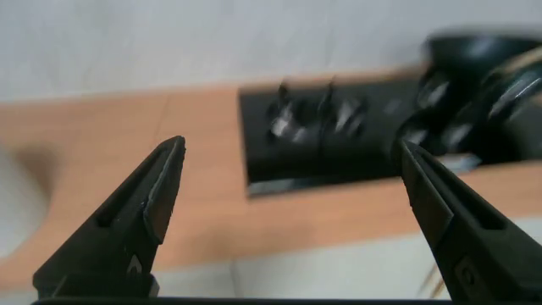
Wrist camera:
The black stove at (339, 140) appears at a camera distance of 58.5 cm.
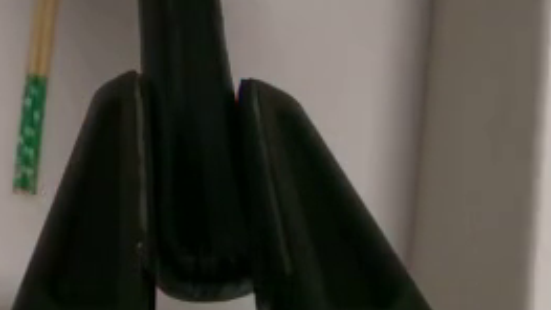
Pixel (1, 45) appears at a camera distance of 41.5 cm.
